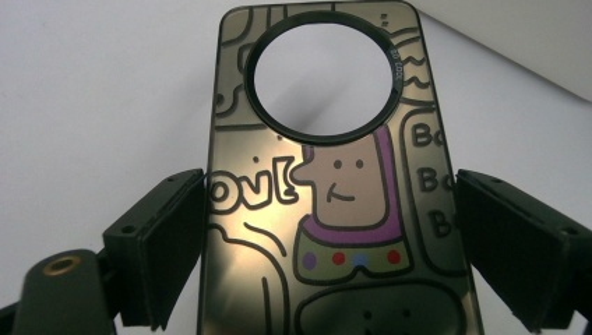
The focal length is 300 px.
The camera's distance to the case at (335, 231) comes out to 8 cm.
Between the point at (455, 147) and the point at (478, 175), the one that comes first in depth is the point at (478, 175).
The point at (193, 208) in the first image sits 8 cm from the camera.
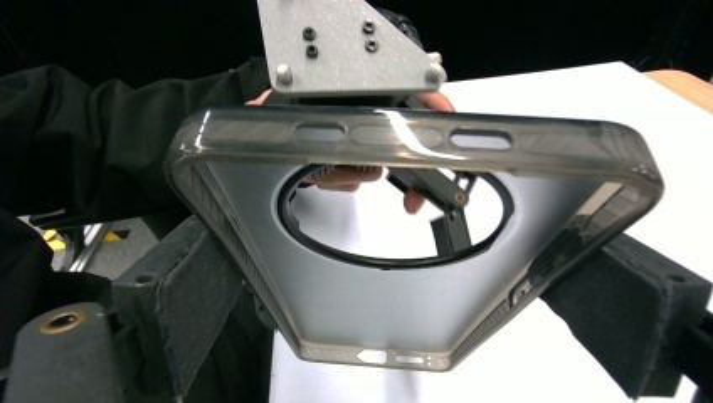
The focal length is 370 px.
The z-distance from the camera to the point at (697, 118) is 43 cm.
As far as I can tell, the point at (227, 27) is 90 cm from the camera.
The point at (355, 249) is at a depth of 32 cm.
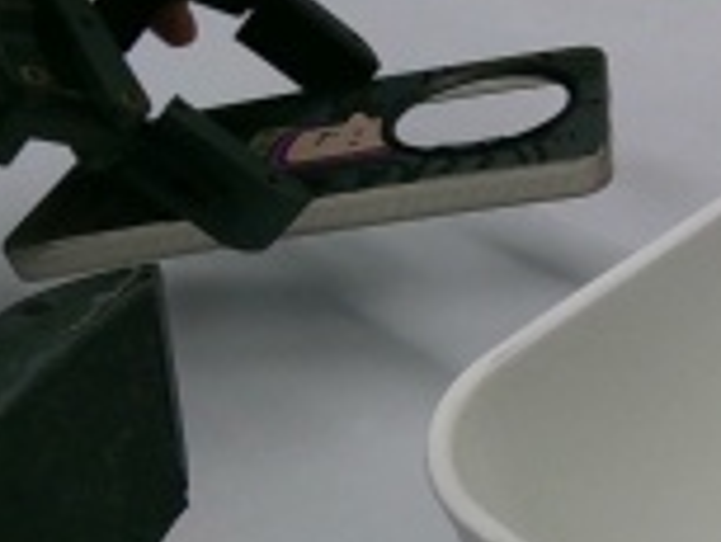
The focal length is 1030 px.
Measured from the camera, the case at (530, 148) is 25 cm away.
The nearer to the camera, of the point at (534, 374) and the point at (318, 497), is the point at (534, 374).
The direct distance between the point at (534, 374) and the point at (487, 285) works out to 18 cm.
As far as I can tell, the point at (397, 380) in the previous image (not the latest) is 24 cm from the camera.
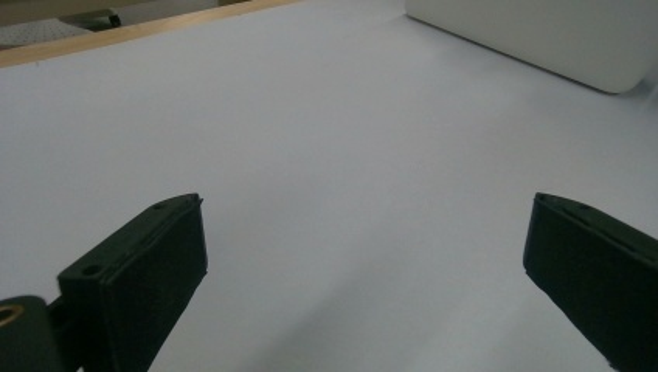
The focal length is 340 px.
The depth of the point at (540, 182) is 23 cm.
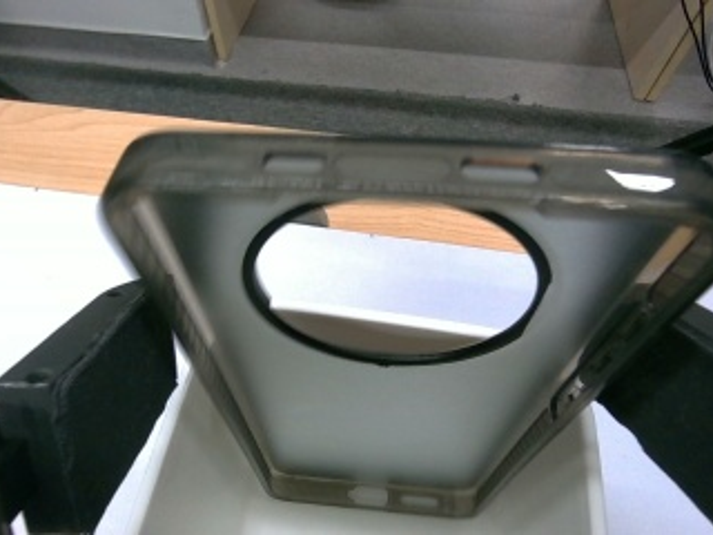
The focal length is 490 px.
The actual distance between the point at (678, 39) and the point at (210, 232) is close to 146 cm.
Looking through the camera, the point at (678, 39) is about 117 cm away.
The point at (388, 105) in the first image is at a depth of 9 cm.
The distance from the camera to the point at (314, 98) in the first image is 18 cm.
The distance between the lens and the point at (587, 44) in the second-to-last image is 31 cm.
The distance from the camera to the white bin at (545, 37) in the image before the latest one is 33 cm.
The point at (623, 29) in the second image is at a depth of 122 cm.
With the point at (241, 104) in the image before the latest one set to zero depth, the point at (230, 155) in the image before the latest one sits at -4 cm.
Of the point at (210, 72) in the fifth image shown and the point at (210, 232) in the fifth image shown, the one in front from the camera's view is the point at (210, 232) in the fifth image shown.
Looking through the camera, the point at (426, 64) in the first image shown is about 10 cm away.
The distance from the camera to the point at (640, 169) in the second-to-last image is 24 cm.
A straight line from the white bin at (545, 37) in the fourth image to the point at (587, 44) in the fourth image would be 4 cm long.
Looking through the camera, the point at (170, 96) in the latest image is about 135 cm away.
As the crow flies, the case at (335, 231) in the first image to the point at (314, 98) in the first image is 11 cm.
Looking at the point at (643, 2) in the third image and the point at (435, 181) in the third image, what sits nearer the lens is the point at (435, 181) in the third image.
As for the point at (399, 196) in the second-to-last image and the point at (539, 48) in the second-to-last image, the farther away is the point at (539, 48) in the second-to-last image.
